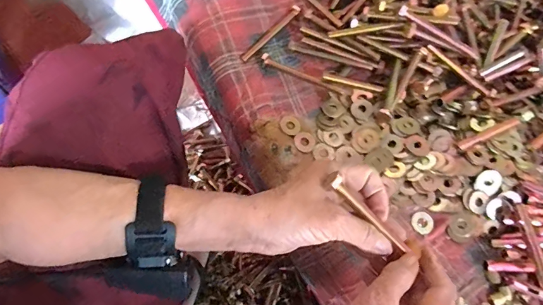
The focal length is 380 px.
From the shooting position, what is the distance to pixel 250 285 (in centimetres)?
67.7

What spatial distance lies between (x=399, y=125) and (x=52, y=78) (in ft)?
1.156

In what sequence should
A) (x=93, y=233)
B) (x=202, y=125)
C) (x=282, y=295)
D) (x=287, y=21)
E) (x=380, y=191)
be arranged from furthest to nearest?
(x=202, y=125)
(x=282, y=295)
(x=287, y=21)
(x=380, y=191)
(x=93, y=233)

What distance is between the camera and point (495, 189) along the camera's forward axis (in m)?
0.409

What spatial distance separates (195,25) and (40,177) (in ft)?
0.863

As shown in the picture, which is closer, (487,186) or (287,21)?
(487,186)

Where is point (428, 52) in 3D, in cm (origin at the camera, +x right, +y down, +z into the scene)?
(18.4, -11.7, 44.1)

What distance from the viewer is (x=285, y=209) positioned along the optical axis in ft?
0.942

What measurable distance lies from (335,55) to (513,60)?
233 millimetres

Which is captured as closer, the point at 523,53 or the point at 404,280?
the point at 404,280

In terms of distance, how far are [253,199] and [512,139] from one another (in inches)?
12.66

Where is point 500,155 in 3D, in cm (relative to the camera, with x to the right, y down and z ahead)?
(25.4, 0.3, 41.4)

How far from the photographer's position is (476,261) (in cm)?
39.6

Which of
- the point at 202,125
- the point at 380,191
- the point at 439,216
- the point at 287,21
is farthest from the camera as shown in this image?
the point at 202,125

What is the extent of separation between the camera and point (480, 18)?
51.2 centimetres

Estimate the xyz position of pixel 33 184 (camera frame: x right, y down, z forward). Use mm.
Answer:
(-172, 23, 272)

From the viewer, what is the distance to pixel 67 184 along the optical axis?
27.9 cm

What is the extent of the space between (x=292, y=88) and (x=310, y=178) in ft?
0.580

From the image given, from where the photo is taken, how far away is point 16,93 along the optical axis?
311 mm

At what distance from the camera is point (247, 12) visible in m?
0.473

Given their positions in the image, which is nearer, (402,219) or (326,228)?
(326,228)

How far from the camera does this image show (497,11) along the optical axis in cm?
52.6

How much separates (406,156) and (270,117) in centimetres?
15.9
